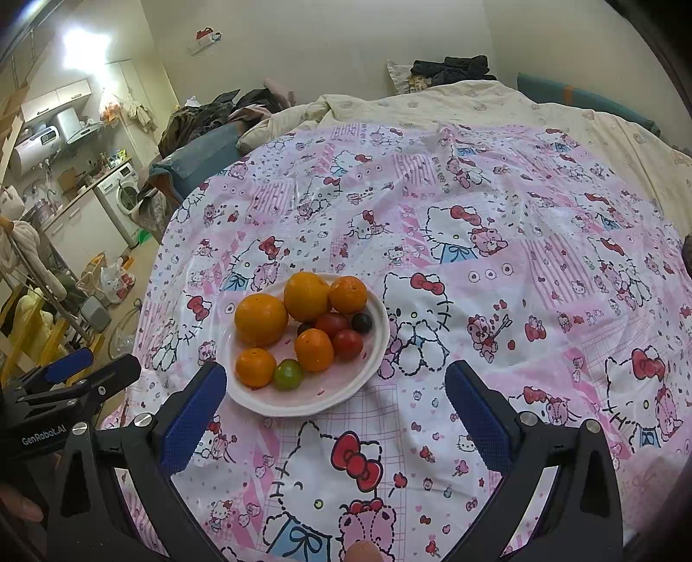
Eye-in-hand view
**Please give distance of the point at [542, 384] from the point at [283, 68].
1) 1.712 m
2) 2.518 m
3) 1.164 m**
1)

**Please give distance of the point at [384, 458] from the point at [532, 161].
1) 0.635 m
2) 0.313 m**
1)

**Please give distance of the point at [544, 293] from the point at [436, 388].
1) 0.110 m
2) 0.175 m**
2)

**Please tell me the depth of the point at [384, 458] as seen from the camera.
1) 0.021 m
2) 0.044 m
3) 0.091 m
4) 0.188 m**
4)

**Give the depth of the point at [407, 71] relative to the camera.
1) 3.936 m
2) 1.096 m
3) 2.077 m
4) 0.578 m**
2)

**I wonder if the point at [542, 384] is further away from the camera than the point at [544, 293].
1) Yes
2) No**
2)

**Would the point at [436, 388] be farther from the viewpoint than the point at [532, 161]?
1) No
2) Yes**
1)

